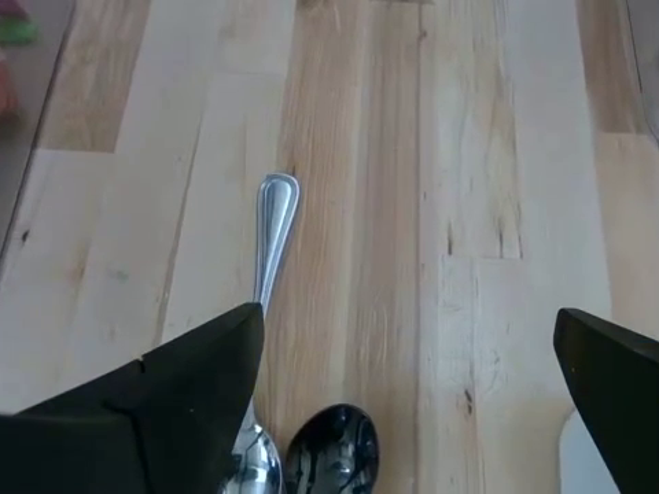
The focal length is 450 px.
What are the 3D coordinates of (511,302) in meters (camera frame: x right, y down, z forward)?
(0.090, 0.028, 0.214)

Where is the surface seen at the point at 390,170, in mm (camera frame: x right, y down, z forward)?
(33, -41, 240)

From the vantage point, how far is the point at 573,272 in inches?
8.53

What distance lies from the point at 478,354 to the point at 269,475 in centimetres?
10.7

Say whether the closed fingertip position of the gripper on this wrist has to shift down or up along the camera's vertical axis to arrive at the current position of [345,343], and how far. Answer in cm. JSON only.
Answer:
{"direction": "down", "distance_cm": 2.7}

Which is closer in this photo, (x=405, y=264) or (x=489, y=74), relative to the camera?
(x=405, y=264)

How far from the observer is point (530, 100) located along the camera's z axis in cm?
24.9

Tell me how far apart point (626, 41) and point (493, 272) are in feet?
0.578

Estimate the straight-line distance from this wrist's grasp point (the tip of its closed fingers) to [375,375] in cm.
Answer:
10.8

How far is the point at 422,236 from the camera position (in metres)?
0.227

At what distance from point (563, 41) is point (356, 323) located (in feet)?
0.698

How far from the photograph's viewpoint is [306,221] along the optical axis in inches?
9.18

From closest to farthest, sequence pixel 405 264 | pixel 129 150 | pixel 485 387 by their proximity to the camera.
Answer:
pixel 485 387, pixel 405 264, pixel 129 150

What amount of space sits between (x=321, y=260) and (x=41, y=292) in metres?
0.136

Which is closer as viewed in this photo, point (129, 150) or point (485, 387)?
point (485, 387)

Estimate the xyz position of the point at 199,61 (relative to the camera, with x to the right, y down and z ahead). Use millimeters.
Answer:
(-74, -108, 267)

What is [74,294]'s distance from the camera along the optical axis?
22.8 centimetres

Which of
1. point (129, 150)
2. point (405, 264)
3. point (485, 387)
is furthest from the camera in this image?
point (129, 150)

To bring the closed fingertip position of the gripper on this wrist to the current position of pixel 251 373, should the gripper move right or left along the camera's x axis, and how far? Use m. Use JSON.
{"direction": "left", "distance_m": 0.038}

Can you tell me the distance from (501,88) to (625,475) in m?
0.226

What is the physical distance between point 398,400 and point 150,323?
0.123 m

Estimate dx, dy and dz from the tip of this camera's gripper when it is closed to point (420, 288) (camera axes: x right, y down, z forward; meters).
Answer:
(0.025, 0.001, 0.111)

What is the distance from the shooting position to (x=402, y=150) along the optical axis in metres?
0.243

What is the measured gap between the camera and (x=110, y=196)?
24.3cm

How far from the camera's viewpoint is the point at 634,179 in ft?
0.756

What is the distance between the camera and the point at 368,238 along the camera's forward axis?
8.99 inches

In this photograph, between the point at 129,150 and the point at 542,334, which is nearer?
the point at 542,334
